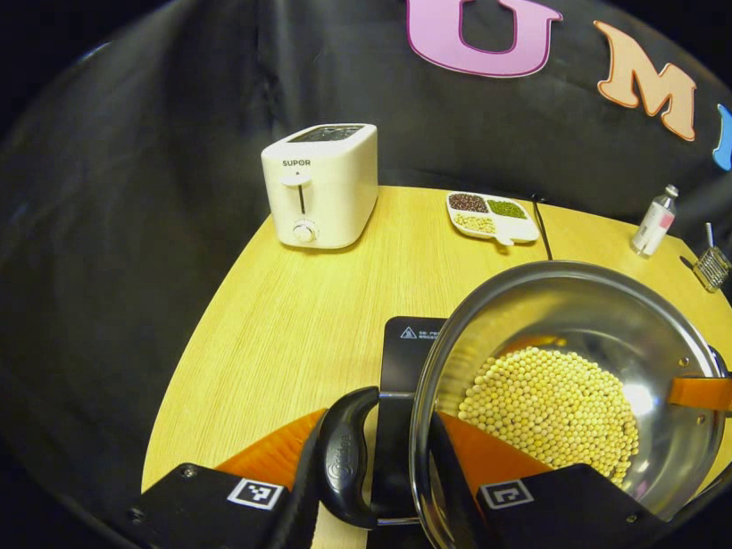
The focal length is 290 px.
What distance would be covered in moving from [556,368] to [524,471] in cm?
13.5

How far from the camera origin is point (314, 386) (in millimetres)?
246

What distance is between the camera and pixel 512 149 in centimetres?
47.5

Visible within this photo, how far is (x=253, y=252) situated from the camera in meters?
0.417

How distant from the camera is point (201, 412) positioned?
220 mm

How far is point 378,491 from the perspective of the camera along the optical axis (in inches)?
5.13

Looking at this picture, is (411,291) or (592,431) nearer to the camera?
(592,431)

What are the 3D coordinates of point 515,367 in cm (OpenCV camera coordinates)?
(10.5, 7.3, 17.0)

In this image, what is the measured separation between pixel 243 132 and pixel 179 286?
0.336 metres

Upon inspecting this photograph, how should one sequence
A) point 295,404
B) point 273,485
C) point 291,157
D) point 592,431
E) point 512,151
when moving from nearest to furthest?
point 273,485
point 592,431
point 295,404
point 291,157
point 512,151

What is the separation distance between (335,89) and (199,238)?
1.341 feet

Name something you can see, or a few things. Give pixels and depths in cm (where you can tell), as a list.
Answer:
- wire basket (713, 266)
- black induction cooktop (407, 344): 22.0 cm
- white toaster (321, 187): 32.3 cm
- small bottle (655, 220)
- steel pot (579, 309): 17.2 cm

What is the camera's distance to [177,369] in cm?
26.0

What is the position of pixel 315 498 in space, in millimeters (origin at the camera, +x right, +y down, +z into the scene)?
(-20, 87, 68)

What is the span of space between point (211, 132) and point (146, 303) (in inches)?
12.28

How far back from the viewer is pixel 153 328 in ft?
1.016

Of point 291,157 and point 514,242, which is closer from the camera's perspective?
point 291,157

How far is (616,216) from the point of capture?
19.19 inches
